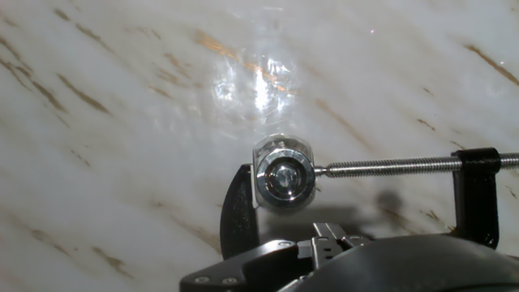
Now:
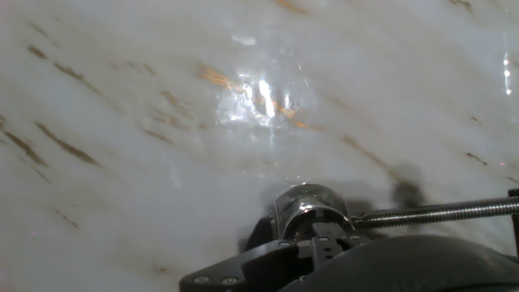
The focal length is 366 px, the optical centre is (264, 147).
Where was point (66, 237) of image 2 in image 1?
[80, 172]
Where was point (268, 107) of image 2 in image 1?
[254, 72]
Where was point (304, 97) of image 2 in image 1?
[285, 65]
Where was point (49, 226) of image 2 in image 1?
[65, 162]
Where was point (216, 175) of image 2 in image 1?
[208, 127]
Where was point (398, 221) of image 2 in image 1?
[356, 172]
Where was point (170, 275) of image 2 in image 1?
[166, 210]
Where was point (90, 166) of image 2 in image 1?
[102, 114]
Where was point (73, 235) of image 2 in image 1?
[85, 171]
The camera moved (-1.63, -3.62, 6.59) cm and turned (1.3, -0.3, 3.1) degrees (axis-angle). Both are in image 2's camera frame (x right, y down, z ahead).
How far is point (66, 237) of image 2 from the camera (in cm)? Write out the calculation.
Match in image 1: (80, 172)
Lens distortion: small
Without the rotation = (80, 172) rotated by (-1.3, 0.3, -3.1) degrees = (84, 190)
Shift in y = 190 - 237 = -47 px
Pixels from centre = 190 - 147 = 43 px
Depth = (focal length × move down - pixels from centre × move ahead) / shift = (366 × (-3.62) - 43 × 6.59) / (-47) = (-1324.92 - 283.37) / (-47) = -1608.29 / (-47) = 34.2 cm
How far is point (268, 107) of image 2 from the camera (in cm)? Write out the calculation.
Match in image 1: (254, 72)
Lens distortion: small
Without the rotation = (254, 72) rotated by (-1.3, 0.3, -3.1) degrees = (252, 81)
Shift in y = 81 - 107 = -26 px
Pixels from centre = 81 - 147 = -66 px
Depth = (focal length × move down - pixels from centre × move ahead) / shift = (366 × (-3.62) - (-66) × 6.59) / (-26) = (-1324.92 - (-434.94)) / (-26) = -889.98 / (-26) = 34.2 cm
